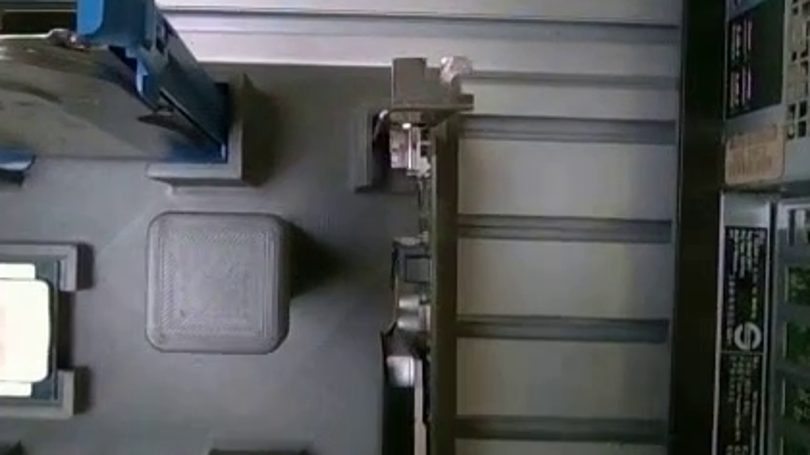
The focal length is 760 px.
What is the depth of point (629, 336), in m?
0.298
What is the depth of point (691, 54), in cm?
28.2
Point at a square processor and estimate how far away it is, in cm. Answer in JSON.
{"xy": [218, 267], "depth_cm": 15.3}
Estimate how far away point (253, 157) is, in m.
0.274
